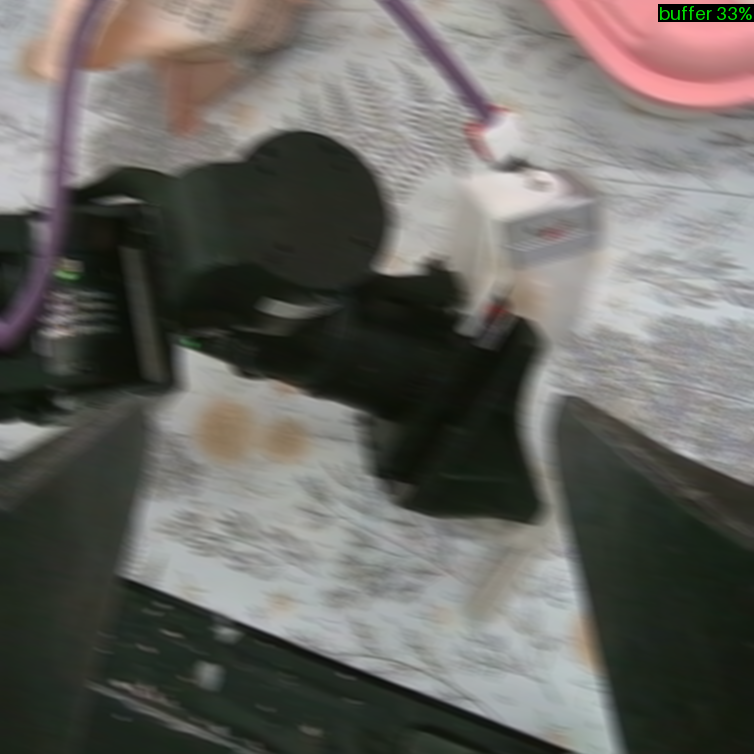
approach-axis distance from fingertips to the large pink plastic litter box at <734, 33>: 25cm.
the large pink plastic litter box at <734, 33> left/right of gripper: Right.
